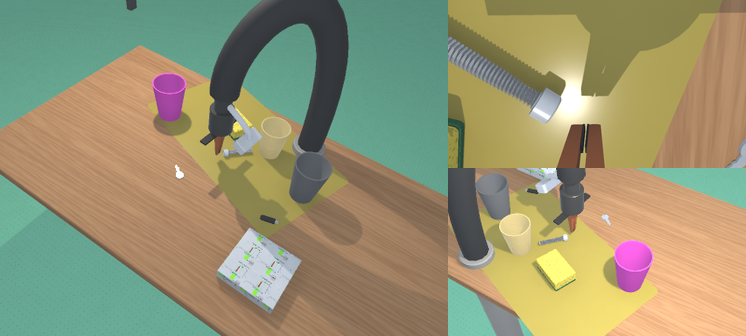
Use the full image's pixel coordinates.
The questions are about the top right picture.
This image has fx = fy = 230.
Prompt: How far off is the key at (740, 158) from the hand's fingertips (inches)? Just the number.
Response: 4.3

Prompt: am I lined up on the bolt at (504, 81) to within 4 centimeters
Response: No

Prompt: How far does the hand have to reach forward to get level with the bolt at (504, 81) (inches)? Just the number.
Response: 0.3

